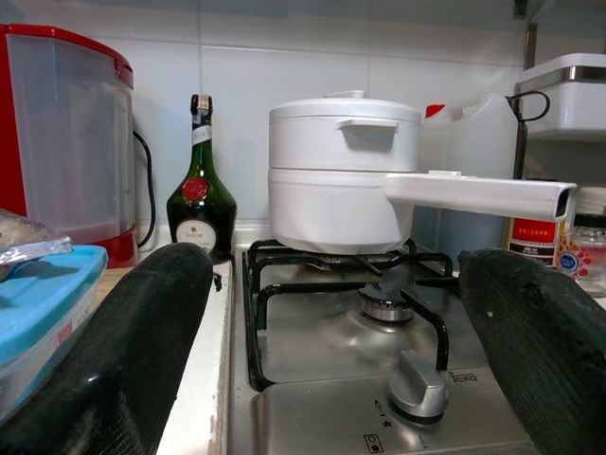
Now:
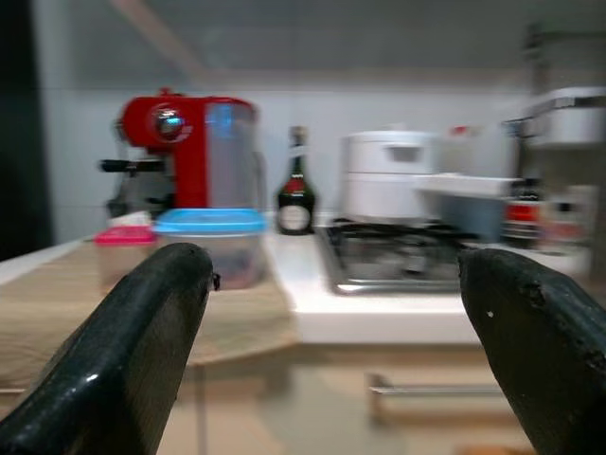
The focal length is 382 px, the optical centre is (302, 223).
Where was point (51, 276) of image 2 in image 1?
out of view
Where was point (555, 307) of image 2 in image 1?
on the gripper
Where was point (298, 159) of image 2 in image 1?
[202, 148]
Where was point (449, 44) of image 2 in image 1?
out of view
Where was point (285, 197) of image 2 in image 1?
[180, 207]
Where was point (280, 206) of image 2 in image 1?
[173, 220]
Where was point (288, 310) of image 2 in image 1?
out of view
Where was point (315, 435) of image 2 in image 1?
out of view
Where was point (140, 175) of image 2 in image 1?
out of view
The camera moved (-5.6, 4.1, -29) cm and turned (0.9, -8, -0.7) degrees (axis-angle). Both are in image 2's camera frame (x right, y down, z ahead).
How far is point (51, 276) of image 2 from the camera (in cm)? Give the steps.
In image 1: out of view, so can't triangulate
Depth ≈ 46.4 cm
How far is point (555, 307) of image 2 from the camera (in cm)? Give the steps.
In image 1: it moves with the camera, so can't triangulate
Depth ≈ 6.7 cm
